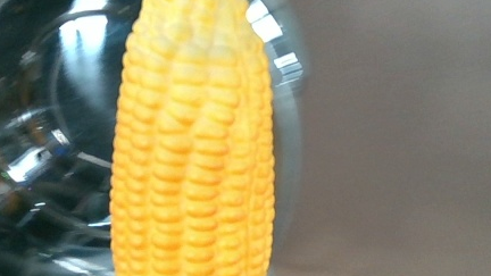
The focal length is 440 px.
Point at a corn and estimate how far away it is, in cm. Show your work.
Position in the image: (193, 139)
Endpoints: (114, 149), (272, 149)
Span in pixels = 272 − 114 = 158 px
Actual span ≈ 4.1 cm
Depth = focal length × actual span ÷ span in pixels = 440 × 4.1 ÷ 158 = 11.4 cm
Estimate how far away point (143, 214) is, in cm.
11.2
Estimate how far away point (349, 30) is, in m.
0.293
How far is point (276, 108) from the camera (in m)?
0.270
